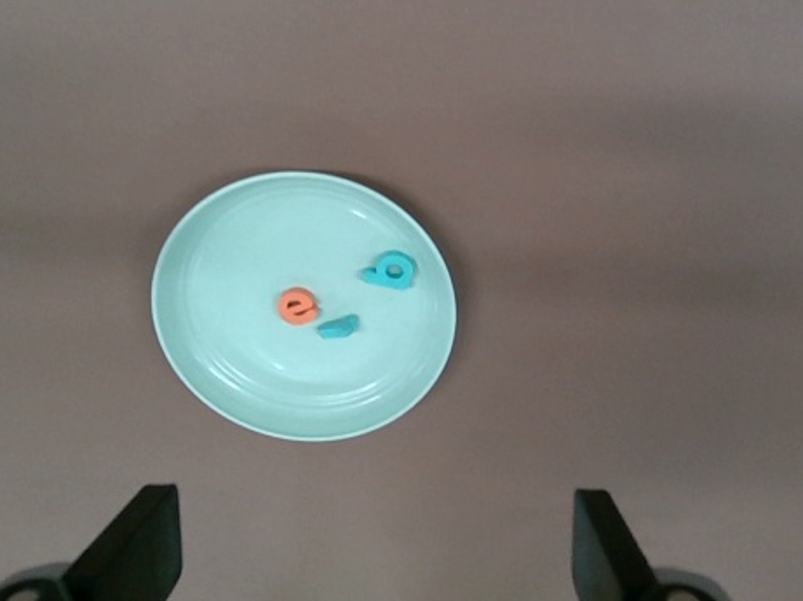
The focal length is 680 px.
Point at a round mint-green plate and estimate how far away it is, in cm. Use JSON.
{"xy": [270, 234], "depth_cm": 44.2}
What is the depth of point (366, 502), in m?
0.536
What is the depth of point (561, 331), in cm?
47.5
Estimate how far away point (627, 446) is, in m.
0.512
